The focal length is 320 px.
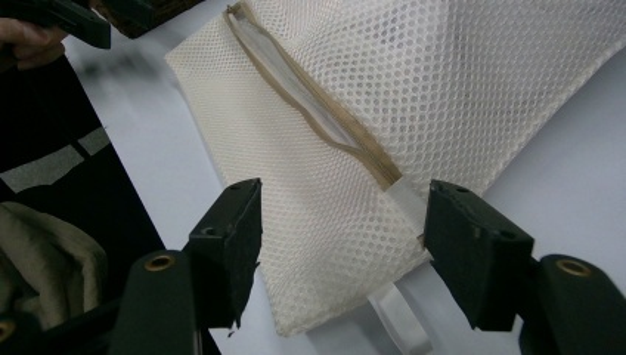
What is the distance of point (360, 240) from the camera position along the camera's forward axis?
0.453 feet

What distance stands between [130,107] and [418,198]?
286 mm

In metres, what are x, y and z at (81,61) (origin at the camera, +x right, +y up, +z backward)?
(-0.288, 0.144, -0.397)

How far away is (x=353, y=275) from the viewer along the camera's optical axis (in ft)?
0.428

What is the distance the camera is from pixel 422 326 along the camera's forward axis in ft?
0.432

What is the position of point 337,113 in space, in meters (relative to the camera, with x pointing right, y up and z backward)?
(0.011, 0.028, -0.139)

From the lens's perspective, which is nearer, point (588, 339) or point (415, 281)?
point (588, 339)

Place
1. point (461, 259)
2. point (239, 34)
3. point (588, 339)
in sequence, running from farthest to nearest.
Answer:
1. point (239, 34)
2. point (461, 259)
3. point (588, 339)

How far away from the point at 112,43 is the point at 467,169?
456mm

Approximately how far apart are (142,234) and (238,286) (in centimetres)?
32.2

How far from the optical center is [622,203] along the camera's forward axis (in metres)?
0.143

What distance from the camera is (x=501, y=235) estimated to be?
2.63 inches

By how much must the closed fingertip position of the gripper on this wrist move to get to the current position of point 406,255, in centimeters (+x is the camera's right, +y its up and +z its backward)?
(3.0, -2.5, -1.9)

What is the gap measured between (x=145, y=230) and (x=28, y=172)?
133.2cm

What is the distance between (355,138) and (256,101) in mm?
140

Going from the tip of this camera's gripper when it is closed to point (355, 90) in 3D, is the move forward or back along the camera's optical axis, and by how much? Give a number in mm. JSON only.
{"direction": "forward", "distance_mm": 28}

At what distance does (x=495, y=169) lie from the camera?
148 millimetres

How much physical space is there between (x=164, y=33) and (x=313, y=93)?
0.339 meters

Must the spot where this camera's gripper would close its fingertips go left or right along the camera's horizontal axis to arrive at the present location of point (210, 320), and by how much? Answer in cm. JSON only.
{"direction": "left", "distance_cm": 3.2}

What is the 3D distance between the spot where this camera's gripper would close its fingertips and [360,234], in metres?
0.035

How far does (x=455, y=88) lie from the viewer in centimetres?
13.9

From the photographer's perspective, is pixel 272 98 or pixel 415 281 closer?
pixel 415 281

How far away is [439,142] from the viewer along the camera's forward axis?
0.456ft

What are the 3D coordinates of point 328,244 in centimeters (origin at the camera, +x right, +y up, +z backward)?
(0.7, -3.1, -14.6)

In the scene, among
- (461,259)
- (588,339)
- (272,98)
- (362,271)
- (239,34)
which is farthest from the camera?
(239,34)

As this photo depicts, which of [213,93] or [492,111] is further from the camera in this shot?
[213,93]

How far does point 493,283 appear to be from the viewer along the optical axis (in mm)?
68
